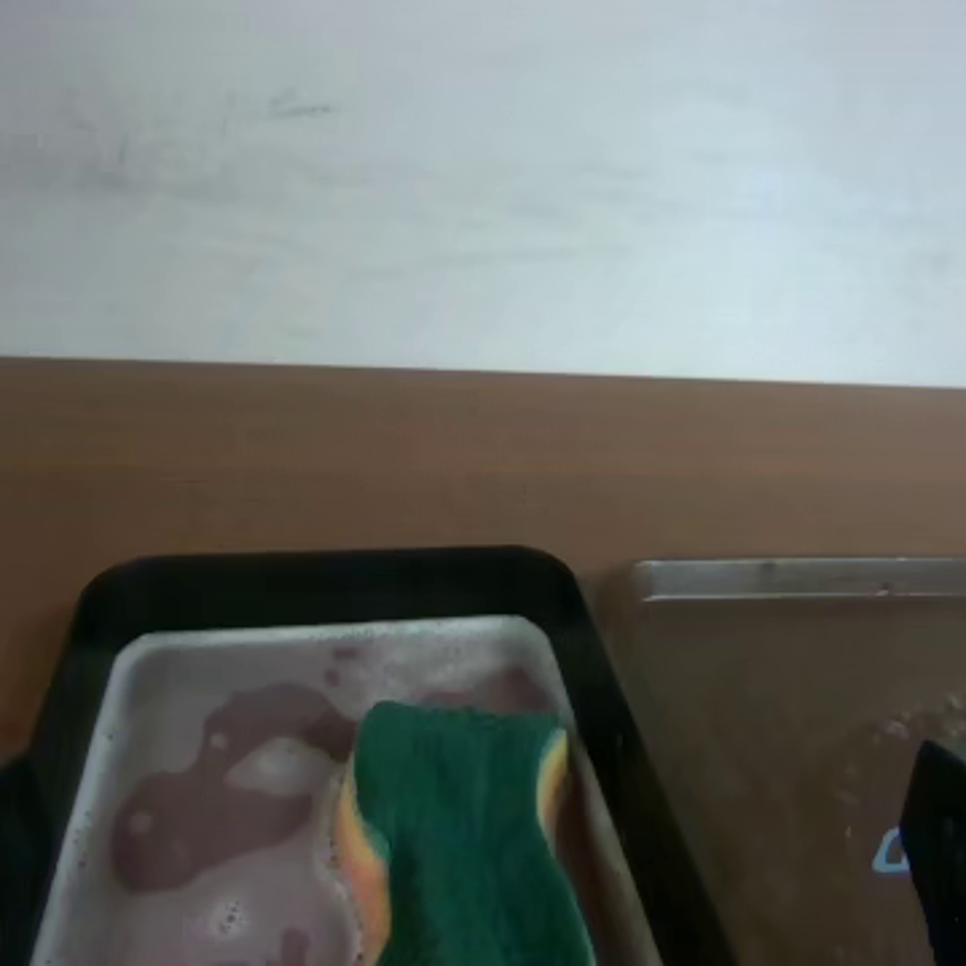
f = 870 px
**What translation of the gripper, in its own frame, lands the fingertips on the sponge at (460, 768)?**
left by 0.3 inches, down by 4.9 inches, forward by 5.2 inches

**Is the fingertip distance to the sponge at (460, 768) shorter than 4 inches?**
nope

